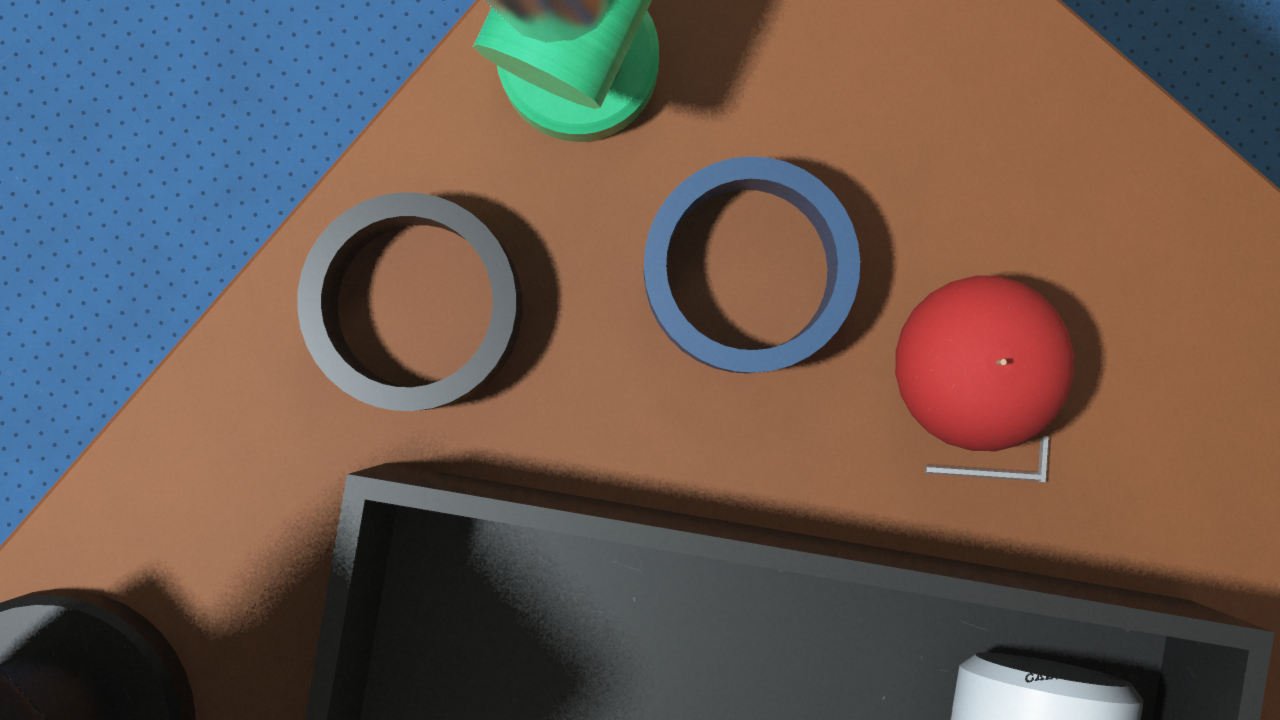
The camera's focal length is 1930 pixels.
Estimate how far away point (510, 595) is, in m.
0.897
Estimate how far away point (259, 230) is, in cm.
169.7
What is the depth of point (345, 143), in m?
1.699
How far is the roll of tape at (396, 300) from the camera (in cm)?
85.7
